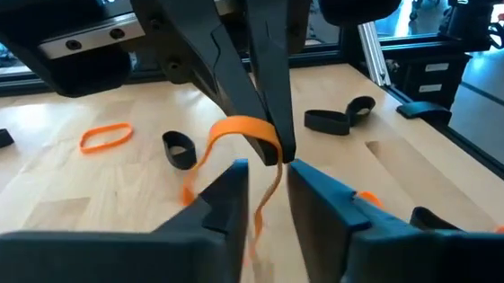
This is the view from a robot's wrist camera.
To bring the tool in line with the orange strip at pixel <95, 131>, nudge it left.
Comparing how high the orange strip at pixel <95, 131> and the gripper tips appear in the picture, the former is higher.
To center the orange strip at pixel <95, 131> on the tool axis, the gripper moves 7.9 inches left and 3.1 inches down.
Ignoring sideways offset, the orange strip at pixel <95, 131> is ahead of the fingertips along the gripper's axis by 9.9 inches.
